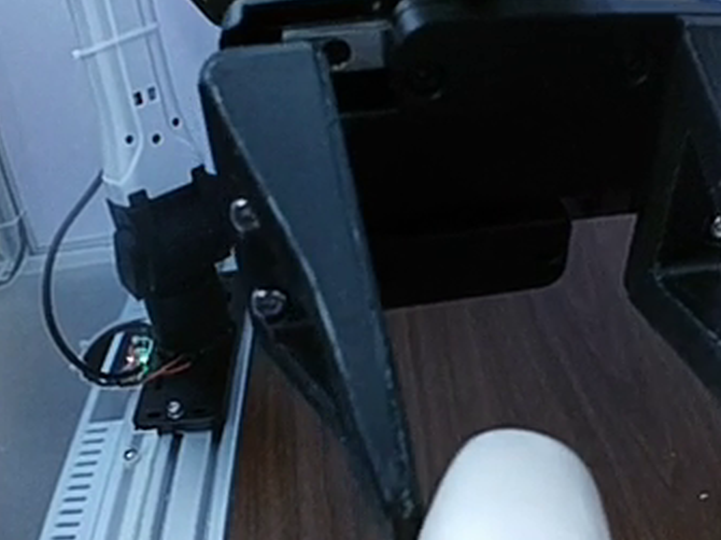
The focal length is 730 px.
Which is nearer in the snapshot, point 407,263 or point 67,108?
point 407,263

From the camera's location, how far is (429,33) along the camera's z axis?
119mm

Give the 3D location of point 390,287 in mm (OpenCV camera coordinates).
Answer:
(7, 4, 157)

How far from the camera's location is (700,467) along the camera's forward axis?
0.41m

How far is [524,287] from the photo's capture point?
0.531 feet

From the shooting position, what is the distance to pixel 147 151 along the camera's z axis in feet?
1.54

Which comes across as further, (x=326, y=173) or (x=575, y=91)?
(x=575, y=91)

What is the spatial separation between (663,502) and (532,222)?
0.32 m

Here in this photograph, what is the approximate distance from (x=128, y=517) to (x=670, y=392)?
37.4cm

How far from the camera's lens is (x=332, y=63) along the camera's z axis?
0.13 m

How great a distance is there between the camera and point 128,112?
45.5 cm

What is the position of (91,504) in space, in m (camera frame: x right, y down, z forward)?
(-0.183, 0.151, 0.448)

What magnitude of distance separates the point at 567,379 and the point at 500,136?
1.284ft

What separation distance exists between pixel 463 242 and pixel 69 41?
63.3 centimetres

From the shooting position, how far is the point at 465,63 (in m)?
0.12

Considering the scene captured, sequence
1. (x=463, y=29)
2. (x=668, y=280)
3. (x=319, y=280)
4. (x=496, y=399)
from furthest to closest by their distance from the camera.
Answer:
(x=496, y=399), (x=668, y=280), (x=463, y=29), (x=319, y=280)

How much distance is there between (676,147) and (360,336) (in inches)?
3.04

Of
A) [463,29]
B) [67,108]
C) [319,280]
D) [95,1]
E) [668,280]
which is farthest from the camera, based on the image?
[67,108]

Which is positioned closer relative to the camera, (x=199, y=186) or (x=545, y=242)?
(x=545, y=242)

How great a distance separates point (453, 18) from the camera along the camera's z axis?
0.12 m

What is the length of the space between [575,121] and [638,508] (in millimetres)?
328

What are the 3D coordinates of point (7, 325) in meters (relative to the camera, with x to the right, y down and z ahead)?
(-0.344, 0.050, 0.655)

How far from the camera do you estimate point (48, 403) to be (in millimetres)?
547
